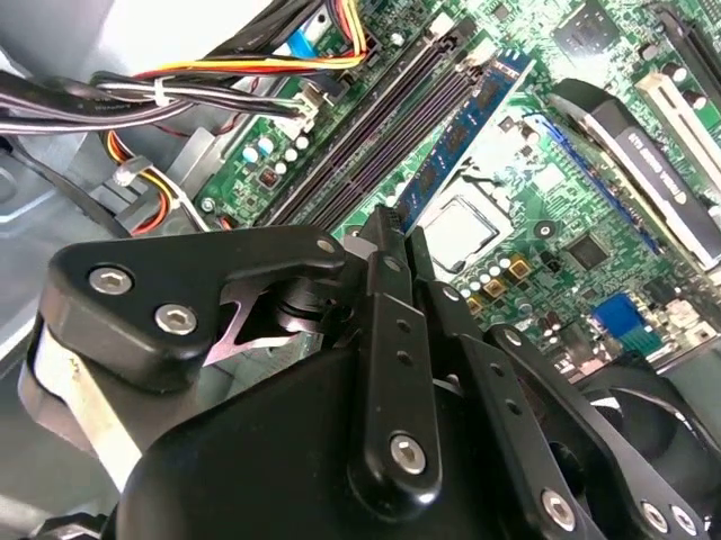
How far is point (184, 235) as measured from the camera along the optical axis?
0.09m

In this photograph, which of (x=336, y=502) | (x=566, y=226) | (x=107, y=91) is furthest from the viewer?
(x=566, y=226)

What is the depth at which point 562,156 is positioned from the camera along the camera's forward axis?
22.8 cm

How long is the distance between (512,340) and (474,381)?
3.7cm

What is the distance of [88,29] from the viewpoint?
8.81 inches

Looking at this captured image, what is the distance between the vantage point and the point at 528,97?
21.3cm

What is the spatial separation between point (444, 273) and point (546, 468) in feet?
0.62

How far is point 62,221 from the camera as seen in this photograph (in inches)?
7.29

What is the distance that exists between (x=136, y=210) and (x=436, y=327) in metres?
0.17

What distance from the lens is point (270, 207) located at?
24.0 cm

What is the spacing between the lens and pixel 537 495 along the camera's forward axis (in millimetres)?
67

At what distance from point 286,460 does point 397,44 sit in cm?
18.2

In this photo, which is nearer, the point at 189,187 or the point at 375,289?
the point at 375,289

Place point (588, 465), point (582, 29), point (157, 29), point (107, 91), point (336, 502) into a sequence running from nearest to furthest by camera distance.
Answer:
point (336, 502), point (588, 465), point (107, 91), point (582, 29), point (157, 29)

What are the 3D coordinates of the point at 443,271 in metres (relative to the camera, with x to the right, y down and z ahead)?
(0.049, 0.003, 0.261)

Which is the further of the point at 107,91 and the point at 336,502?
the point at 107,91

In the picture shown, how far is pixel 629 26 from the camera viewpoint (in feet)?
0.64

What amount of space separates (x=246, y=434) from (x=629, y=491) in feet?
0.24

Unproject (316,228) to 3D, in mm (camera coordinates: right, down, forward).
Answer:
(-12, -10, 122)

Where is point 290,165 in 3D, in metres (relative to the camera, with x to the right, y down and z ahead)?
(-0.036, -0.052, 0.233)

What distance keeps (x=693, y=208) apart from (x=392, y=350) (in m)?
0.15

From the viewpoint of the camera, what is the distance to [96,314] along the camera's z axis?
2.67 inches

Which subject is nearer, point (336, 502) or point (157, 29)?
point (336, 502)
